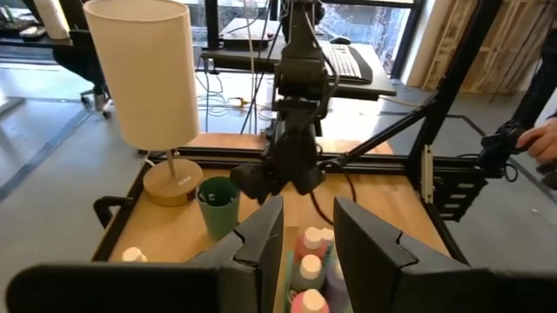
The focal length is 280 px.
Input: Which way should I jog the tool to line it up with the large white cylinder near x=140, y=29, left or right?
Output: left
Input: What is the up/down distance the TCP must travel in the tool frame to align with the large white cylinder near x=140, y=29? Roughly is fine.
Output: up: 10 cm
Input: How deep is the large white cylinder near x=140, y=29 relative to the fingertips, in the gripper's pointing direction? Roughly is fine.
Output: 35 cm
